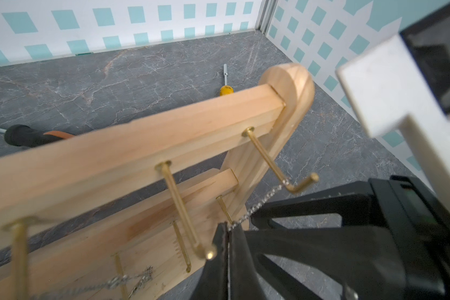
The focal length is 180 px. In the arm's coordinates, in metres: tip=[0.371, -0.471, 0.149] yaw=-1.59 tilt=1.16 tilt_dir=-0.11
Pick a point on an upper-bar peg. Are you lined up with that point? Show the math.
Upper-bar peg: at (313, 179)
Where the gripper would land if lowered vertically: (205, 263)
Offset right in the picture ≈ 0.019 m
Offset up in the picture ≈ 0.006 m
Picture right, in the arm's axes = (cos(yaw), sin(yaw)) = (cos(-1.59), sin(-1.59)) = (-0.019, -1.000)
Picture up, in the arm's axes = (-sin(yaw), cos(yaw)) = (1.000, -0.019)
Move = offset right * picture right + offset up * picture up = 0.019 * (-0.019, -1.000) + 0.006 * (1.000, -0.019) = (0.006, -0.019) m
New position = tip + move = (0.371, -0.471) + (0.006, -0.019) = (0.377, -0.490) m
Distance to move = sqrt(0.006^2 + (-0.019)^2) = 0.01992 m
Lined up (within 0.02 m)? 0.01992 < 0.02, so yes
